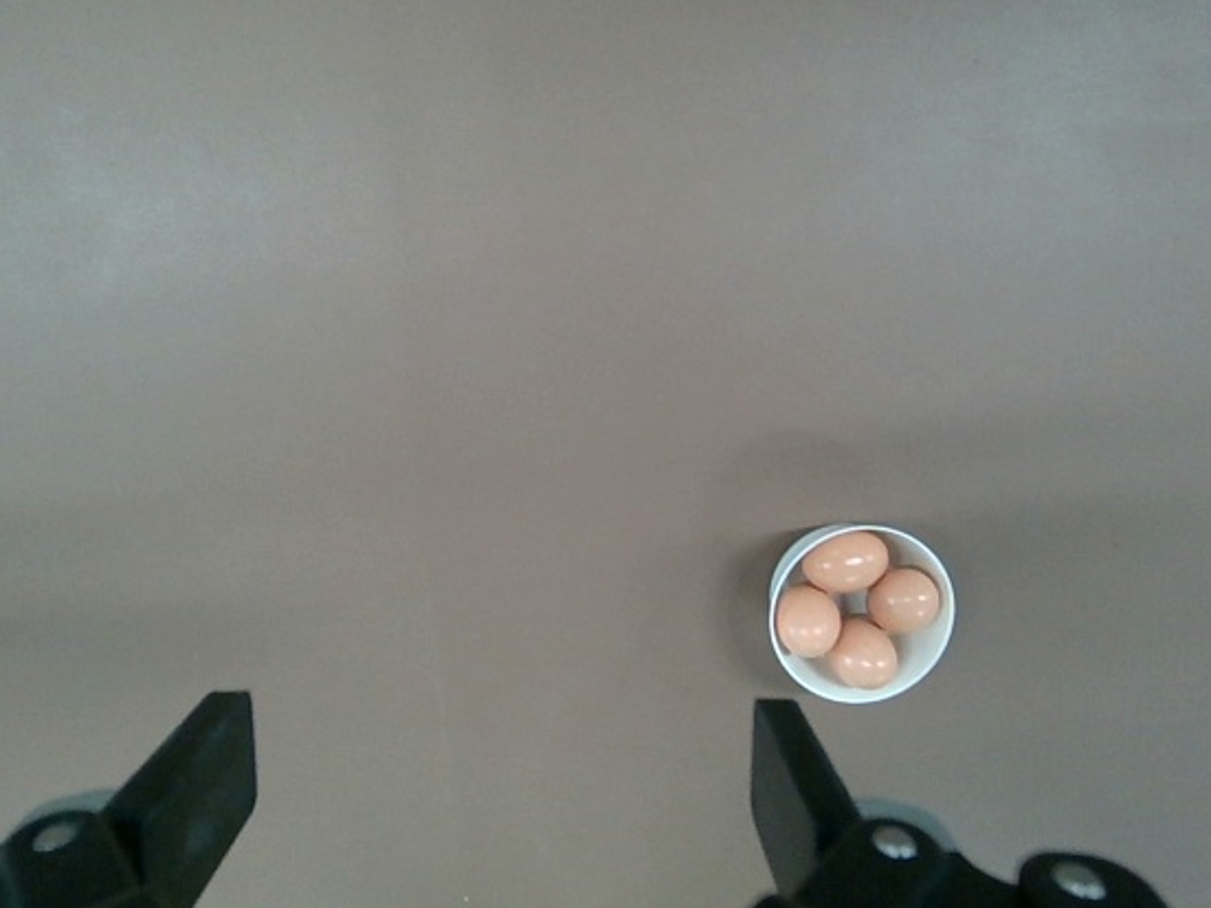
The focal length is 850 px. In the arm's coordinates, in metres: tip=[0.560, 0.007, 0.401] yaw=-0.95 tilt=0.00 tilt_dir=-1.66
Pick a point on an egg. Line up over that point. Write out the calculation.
Egg: at (807, 612)
Spot straight below the gripper: (542, 425)
Offset right in the image ≈ 0.166 m
Offset up in the image ≈ -0.114 m
Image right, in the arm's axes = (cos(yaw), sin(yaw)) = (cos(-0.95), sin(-0.95)) = (0.582, -0.813)
Image up, in the arm's axes = (-sin(yaw), cos(yaw)) = (0.813, 0.582)
Move = offset right × image right + offset up × image up = 0.166 × (0.582, -0.813) + (-0.114) × (0.813, 0.582) = (0.004, -0.201) m
Target = tip + move = (0.560, 0.007) + (0.004, -0.201) = (0.564, -0.194) m
Distance to move = √(0.004² + (-0.201)²) = 0.201 m
Lined up before the move (within 0.02 m)? 0.201 ≥ 0.02, so no
